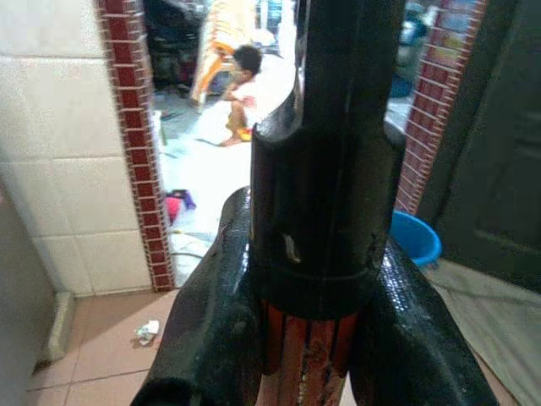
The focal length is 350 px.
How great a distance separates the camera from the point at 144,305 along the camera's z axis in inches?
42.20

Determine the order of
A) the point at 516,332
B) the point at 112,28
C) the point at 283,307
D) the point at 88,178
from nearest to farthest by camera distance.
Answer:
the point at 283,307
the point at 112,28
the point at 88,178
the point at 516,332

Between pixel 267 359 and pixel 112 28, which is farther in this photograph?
pixel 112 28

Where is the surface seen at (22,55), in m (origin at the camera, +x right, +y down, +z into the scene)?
(-0.522, -0.313, 0.724)

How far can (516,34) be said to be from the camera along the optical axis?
0.92 metres

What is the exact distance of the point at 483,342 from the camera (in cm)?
102.3

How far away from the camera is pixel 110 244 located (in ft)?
3.28

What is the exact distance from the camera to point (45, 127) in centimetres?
80.6

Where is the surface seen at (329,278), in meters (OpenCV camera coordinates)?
(0.009, 0.012, 0.056)

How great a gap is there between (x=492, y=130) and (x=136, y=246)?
3.709 feet

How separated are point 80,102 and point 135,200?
10.81 inches

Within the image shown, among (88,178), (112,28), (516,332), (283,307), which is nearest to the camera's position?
(283,307)

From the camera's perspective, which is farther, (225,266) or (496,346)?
(496,346)

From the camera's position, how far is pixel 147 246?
1021mm

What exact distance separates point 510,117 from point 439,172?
252mm

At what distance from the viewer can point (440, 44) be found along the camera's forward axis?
102.7 cm

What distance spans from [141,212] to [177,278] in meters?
0.33

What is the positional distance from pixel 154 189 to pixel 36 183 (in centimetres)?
28.5

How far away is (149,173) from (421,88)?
2.928ft

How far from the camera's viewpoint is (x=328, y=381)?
0.07 meters

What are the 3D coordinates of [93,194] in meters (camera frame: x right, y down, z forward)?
(-0.471, -0.027, 0.910)

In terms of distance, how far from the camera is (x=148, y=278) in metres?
1.09

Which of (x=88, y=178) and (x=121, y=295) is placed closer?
(x=88, y=178)
